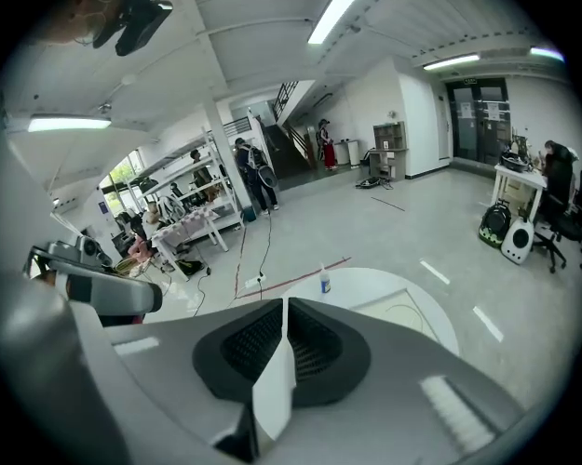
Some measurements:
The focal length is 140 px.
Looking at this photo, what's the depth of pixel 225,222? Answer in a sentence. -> In camera coordinates, pixel 225,222 has a depth of 3.01 m.
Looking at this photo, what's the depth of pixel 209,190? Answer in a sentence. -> In camera coordinates, pixel 209,190 has a depth of 3.06 m.
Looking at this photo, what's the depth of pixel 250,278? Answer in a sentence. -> In camera coordinates, pixel 250,278 has a depth of 1.64 m.
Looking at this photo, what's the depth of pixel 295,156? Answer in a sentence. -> In camera coordinates, pixel 295,156 has a depth of 4.22 m.
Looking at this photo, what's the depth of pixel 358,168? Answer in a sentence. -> In camera coordinates, pixel 358,168 has a depth of 3.32 m.
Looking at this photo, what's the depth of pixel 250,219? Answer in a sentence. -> In camera coordinates, pixel 250,219 has a depth of 3.18 m.
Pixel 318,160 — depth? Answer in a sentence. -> From where the picture was taken, pixel 318,160 is about 4.33 m away.
